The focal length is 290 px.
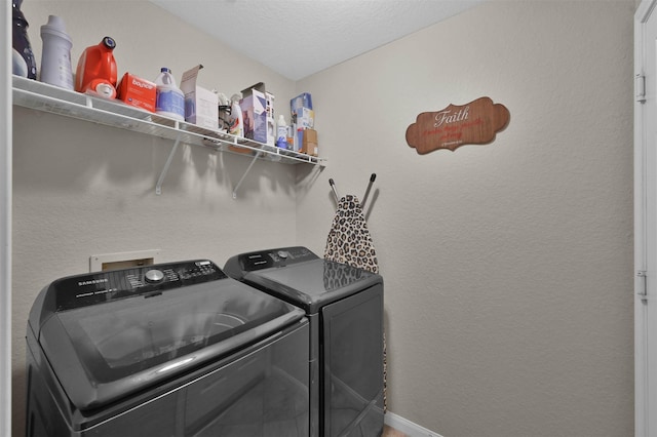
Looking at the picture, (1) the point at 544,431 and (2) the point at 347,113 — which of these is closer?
(1) the point at 544,431

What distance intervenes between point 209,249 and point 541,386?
6.86 feet

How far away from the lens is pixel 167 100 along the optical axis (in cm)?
145

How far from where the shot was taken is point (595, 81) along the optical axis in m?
1.42

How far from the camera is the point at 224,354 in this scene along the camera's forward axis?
89 centimetres

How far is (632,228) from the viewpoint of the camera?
4.36 ft

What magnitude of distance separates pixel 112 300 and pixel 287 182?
1628mm

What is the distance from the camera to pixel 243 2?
170 cm

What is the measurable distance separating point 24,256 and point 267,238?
1.36 m

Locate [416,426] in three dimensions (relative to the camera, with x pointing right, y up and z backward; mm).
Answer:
(590, -1397, -1944)

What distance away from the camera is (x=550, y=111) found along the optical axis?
1.53 meters

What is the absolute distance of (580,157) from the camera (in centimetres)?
146

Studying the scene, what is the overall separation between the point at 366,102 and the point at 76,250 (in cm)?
200

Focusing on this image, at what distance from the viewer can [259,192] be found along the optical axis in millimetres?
2281

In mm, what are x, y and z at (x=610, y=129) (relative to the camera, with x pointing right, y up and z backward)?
(1352, 426, -1388)

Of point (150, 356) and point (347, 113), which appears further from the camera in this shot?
point (347, 113)

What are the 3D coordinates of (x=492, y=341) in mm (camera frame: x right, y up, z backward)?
(960, -719, -1695)

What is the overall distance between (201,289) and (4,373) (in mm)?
830

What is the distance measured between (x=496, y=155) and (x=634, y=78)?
0.61 metres

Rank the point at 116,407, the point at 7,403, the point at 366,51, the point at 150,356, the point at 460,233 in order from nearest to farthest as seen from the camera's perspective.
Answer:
the point at 7,403, the point at 116,407, the point at 150,356, the point at 460,233, the point at 366,51

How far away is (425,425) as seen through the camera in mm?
1918

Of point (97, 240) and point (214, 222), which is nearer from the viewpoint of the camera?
point (97, 240)

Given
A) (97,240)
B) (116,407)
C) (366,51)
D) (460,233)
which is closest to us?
(116,407)
